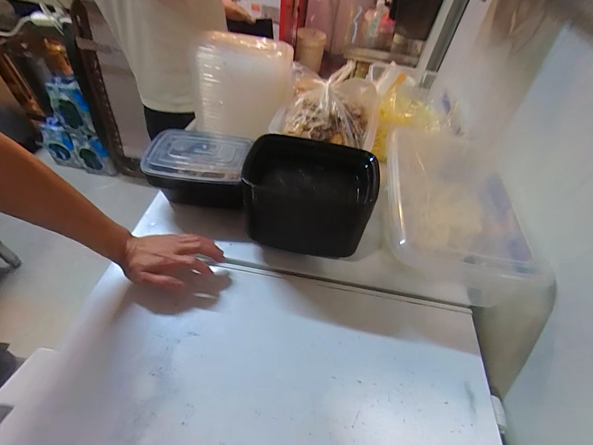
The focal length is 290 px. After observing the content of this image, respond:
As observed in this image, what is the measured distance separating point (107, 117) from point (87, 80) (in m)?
0.196

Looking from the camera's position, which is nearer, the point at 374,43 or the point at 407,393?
the point at 407,393

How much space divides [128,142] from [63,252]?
70.7 centimetres

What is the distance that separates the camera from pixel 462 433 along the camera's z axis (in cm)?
38.4

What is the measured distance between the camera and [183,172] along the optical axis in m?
0.551

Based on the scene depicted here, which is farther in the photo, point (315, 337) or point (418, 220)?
point (418, 220)

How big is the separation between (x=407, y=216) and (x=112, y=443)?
23.42 inches

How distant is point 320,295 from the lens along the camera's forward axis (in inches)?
20.52

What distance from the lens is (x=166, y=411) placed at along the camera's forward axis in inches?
15.37

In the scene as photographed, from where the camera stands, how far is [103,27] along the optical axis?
4.305 feet

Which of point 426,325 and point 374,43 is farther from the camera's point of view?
point 374,43

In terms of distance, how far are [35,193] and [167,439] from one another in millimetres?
347

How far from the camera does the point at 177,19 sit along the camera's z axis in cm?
69.2

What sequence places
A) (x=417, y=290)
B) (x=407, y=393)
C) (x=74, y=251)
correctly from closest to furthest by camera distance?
(x=407, y=393), (x=417, y=290), (x=74, y=251)

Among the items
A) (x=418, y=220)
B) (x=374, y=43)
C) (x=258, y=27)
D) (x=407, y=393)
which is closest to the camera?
(x=407, y=393)

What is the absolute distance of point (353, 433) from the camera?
393 millimetres

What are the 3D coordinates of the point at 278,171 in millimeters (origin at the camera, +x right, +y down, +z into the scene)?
(-32, -93, 532)

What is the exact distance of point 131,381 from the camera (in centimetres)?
40.5

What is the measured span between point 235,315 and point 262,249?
0.140 m

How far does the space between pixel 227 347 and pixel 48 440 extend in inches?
9.12

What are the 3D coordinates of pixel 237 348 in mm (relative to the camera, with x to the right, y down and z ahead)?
(-91, 193, 452)

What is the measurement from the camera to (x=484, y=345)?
541mm

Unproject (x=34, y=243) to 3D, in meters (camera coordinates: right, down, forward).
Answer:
(-1.397, 0.113, 1.565)
